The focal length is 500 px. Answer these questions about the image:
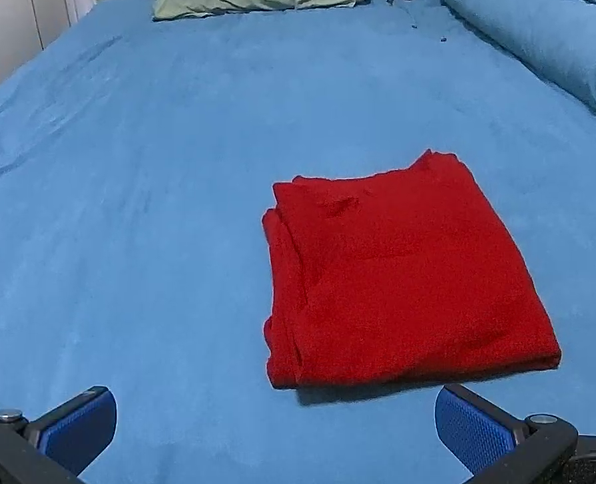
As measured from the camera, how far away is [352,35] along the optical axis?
3.577ft

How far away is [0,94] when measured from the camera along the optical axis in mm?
865

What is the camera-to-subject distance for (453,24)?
120.8cm

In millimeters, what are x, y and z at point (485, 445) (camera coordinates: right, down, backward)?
(45, 47, -104)

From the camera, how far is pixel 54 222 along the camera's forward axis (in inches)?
19.88

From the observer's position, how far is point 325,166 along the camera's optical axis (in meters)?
0.584

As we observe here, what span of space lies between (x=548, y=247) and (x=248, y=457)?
35.4cm

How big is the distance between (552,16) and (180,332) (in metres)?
0.872

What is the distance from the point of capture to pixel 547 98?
2.526 feet

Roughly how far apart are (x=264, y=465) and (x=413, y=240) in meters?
0.224

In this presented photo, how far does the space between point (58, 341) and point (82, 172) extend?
29.5 cm

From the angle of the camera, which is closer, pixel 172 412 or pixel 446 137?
pixel 172 412

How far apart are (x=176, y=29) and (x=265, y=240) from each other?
37.72 inches

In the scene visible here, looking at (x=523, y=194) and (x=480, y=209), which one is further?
(x=523, y=194)

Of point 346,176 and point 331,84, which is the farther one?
point 331,84

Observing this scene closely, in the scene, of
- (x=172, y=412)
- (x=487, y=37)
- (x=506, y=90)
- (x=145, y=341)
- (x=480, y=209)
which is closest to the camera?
(x=172, y=412)

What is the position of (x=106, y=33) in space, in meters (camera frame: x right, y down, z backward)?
(-0.520, -0.585, -1.221)

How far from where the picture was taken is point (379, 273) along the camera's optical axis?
1.251 ft

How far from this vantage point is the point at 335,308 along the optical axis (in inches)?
13.82

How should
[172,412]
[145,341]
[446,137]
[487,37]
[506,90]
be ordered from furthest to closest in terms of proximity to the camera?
1. [487,37]
2. [506,90]
3. [446,137]
4. [145,341]
5. [172,412]

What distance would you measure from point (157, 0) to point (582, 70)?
1185 mm

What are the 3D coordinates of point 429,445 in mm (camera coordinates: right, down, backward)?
(85, 128, -290)

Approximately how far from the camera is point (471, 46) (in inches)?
40.30
